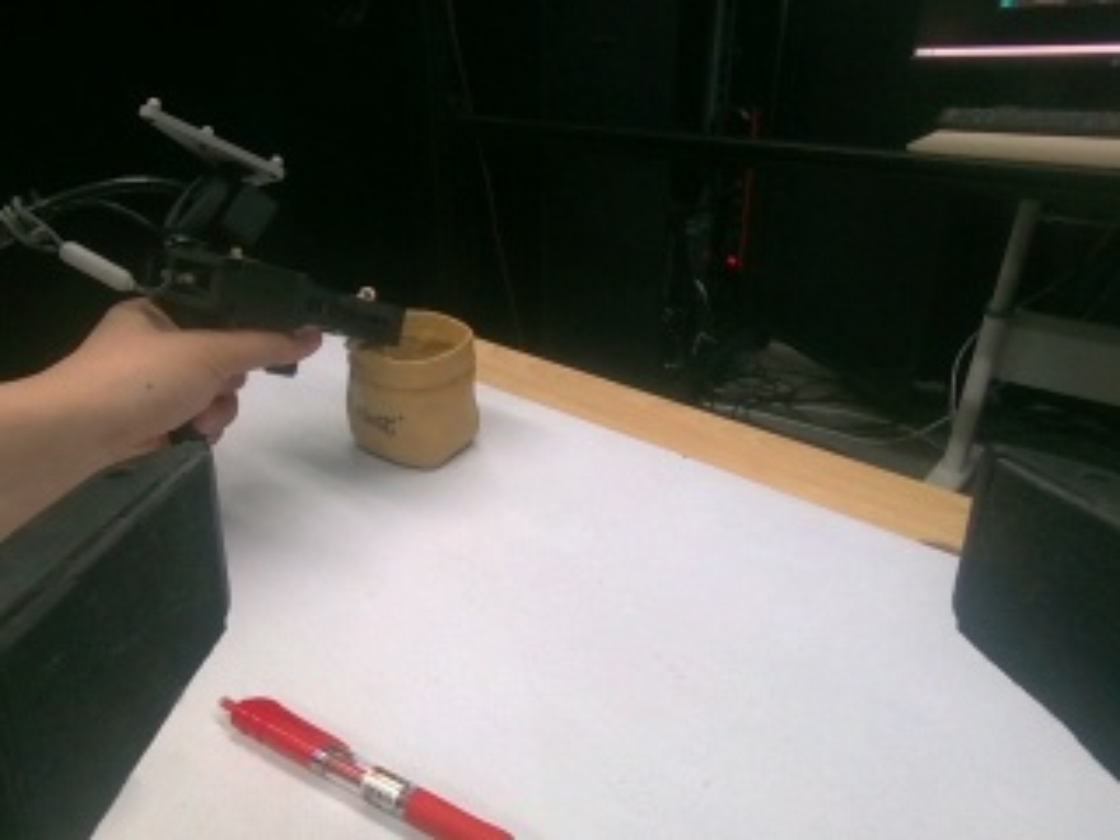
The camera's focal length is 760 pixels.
Is the small tan sack-shaped pen holder at column 414, row 404's width bigger than 0.04 meters? Reply YES or NO. YES
How far back from the lens is the red pen at column 260, row 715? Round it. 0.30 meters
How far is the small tan sack-shaped pen holder at column 414, row 404 from the red pen at column 260, row 715? Round it. 0.21 meters
